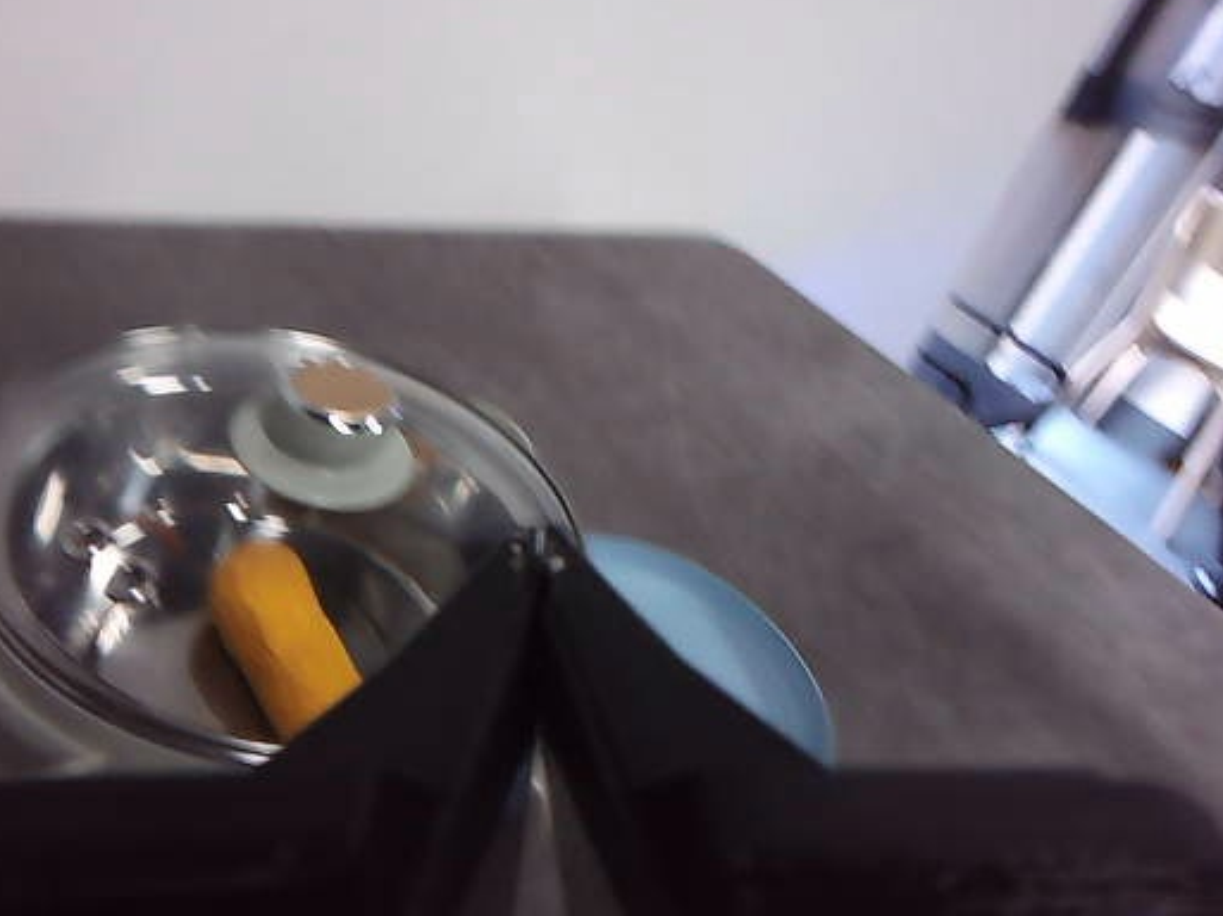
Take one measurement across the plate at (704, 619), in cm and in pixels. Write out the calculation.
Actual span ≈ 16.7 cm
Edges: (596, 535), (828, 718)
Span in pixels = √((828 - 596)² + (718 - 535)²) = 295 px
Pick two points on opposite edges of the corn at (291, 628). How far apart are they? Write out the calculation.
Actual span ≈ 3.8 cm
Edges: (234, 657), (323, 612)
Span in pixels = √((323 - 234)² + (657 - 612)²) = 100 px
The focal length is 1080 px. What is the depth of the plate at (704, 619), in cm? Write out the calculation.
Distance from the camera = focal length · actual span / span in pixels = 1080 · 16.7 / 295 = 61.1 cm
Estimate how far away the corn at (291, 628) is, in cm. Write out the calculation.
Distance from the camera = focal length · actual span / span in pixels = 1080 · 3.8 / 100 = 41.0 cm
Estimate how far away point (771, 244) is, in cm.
138.7
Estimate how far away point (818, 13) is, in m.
1.17
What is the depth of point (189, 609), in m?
0.48
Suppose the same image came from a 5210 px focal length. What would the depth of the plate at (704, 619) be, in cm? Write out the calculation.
Distance from the camera = focal length · actual span / span in pixels = 5210 · 16.7 / 295 = 294.9 cm
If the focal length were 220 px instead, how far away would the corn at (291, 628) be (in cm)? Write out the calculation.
Distance from the camera = focal length · actual span / span in pixels = 220 · 3.8 / 100 = 8.4 cm
